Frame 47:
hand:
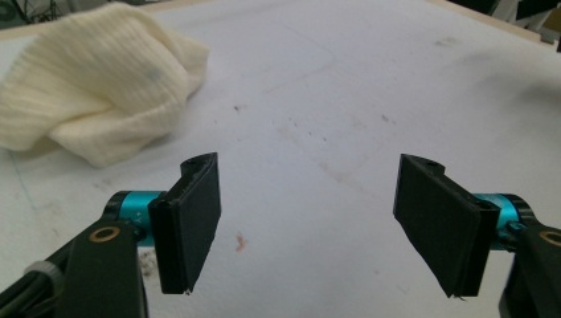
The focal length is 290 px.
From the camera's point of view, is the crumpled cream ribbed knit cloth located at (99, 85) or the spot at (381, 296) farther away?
The crumpled cream ribbed knit cloth located at (99, 85).
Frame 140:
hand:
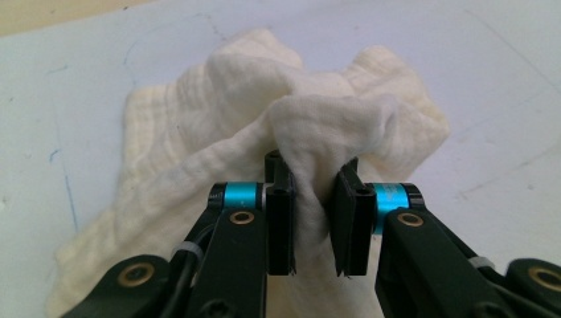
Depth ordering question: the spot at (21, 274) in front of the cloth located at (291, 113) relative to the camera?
No
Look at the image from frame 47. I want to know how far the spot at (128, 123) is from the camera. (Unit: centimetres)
Roughly 20.5 cm.
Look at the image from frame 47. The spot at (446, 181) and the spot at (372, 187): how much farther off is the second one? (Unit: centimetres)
Estimated 14.2 cm.
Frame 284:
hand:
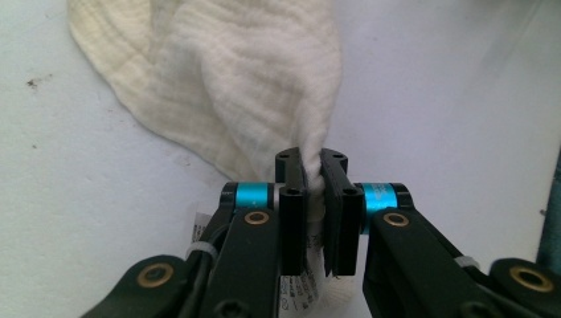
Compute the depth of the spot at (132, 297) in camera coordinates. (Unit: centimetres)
The depth is 5.0 cm.
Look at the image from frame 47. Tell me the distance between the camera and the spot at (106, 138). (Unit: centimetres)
Somewhere near 20.3 cm.
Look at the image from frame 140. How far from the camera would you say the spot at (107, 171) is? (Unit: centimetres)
Close to 17.2 cm.
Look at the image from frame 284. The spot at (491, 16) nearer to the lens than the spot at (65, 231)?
No
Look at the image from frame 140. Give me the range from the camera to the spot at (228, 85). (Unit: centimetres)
Estimated at 15.0 cm.
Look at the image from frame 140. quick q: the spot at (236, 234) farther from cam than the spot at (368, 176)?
No
